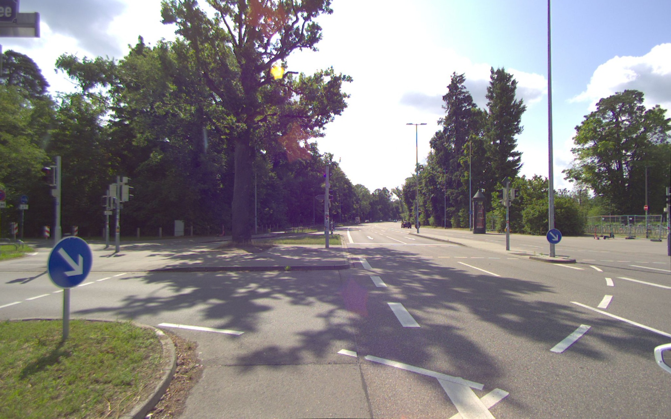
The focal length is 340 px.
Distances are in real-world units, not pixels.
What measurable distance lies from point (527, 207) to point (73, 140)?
4591 centimetres

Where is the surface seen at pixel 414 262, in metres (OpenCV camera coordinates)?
(2.60, 1.64, 11.75)

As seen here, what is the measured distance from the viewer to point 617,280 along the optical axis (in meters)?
8.62

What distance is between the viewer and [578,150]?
55.8 metres

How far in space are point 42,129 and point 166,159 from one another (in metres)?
14.2

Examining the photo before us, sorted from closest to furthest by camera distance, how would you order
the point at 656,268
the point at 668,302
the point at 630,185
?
the point at 668,302
the point at 656,268
the point at 630,185

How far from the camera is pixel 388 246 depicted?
17641 mm

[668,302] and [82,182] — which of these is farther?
[82,182]

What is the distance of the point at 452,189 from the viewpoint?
64.9m

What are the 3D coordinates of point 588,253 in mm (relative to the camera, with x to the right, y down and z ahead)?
(11359, 1809, 15610)

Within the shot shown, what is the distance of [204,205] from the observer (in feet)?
107

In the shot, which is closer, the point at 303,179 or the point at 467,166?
the point at 303,179

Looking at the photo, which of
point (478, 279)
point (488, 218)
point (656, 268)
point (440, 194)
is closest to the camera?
point (478, 279)

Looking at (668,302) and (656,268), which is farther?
(656,268)

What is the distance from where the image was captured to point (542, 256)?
13.2 metres

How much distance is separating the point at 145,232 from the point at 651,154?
233ft

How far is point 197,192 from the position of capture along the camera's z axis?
95.5ft

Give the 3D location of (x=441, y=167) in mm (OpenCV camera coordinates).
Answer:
(21285, -8722, 70703)

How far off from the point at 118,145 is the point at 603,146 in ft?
219

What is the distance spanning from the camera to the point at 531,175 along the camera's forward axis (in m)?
41.3

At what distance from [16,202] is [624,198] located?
2893 inches

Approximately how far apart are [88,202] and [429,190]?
6497 centimetres

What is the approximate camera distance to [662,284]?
8032 mm
